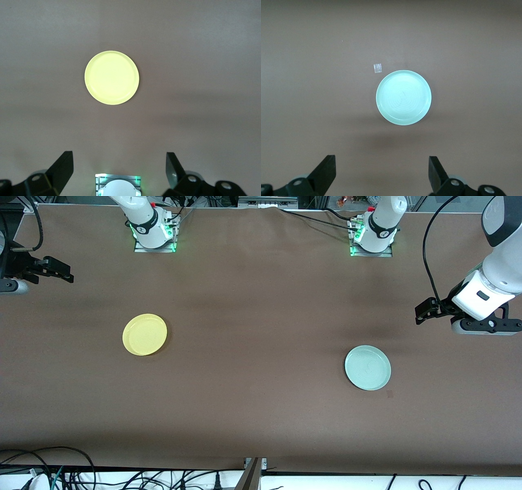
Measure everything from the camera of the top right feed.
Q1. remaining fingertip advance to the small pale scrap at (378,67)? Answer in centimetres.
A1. Roughly 38.6 centimetres.

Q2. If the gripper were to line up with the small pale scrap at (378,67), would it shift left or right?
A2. Left.

